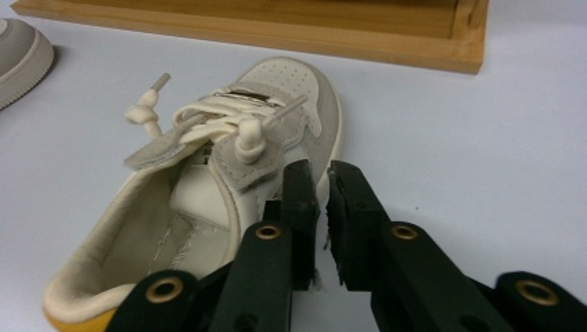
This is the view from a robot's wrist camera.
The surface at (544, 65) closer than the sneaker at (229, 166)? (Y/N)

N.

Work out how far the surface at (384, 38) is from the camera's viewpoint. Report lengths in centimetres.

21 centimetres.

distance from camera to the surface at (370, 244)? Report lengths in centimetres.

7 centimetres.

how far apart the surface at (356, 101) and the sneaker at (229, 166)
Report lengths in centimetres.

12 centimetres.

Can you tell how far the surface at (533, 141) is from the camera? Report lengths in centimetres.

16 centimetres.

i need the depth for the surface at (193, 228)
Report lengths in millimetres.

137 millimetres.

